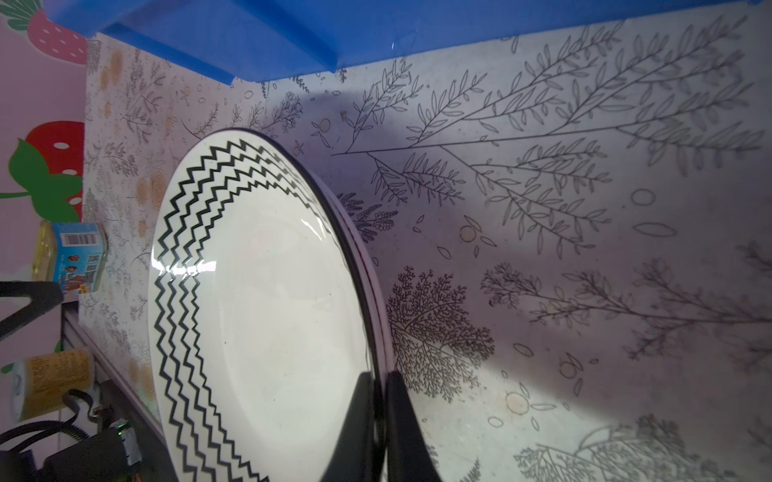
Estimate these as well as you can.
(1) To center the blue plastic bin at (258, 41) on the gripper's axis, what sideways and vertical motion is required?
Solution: Left 6 centimetres and up 11 centimetres.
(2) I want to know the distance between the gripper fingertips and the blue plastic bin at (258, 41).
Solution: 16 centimetres.
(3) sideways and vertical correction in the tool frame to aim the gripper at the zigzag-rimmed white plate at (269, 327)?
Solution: Left 7 centimetres and down 5 centimetres.
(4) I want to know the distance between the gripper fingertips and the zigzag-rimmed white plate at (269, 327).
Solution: 12 centimetres.
